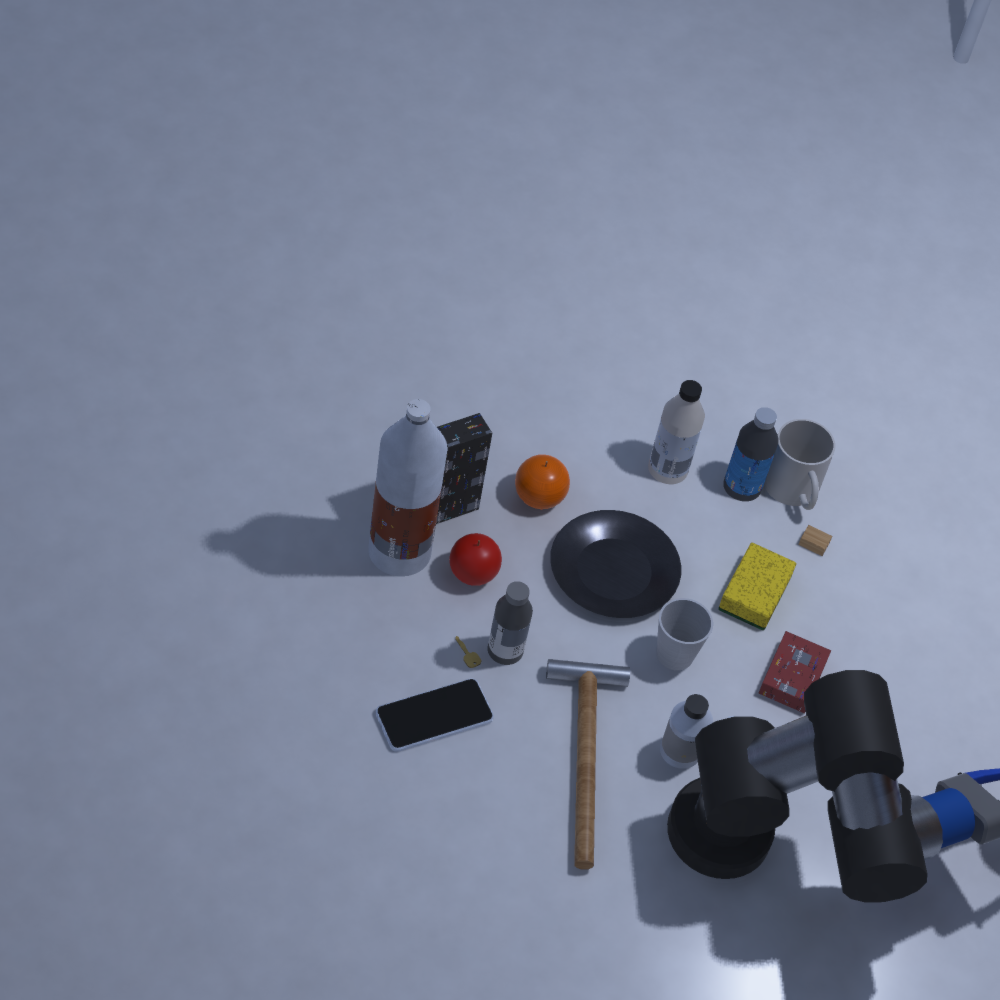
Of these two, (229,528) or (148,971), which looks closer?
(148,971)

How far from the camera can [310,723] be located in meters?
2.76

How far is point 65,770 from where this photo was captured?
267.7cm

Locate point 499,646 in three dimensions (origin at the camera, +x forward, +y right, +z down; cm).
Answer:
(282.0, -0.1, 19.5)

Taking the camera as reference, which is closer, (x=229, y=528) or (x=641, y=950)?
(x=641, y=950)

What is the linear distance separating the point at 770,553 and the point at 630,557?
0.20 metres

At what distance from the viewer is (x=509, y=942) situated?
2.60 meters

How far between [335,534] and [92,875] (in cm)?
60.6

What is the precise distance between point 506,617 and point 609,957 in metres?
0.46

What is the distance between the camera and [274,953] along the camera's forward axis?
256.0 centimetres

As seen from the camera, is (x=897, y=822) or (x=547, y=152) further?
(x=547, y=152)

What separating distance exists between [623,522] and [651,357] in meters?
0.33

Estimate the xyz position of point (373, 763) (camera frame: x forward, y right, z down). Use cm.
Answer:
(273.5, -16.3, 34.0)

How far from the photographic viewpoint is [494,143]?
3459 millimetres

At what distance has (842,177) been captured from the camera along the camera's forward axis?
3506 millimetres

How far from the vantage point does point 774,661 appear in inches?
112.98

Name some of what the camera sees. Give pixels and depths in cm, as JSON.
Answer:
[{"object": "bottle", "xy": [752, 457], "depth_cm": 298.8}]

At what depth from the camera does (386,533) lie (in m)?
2.85
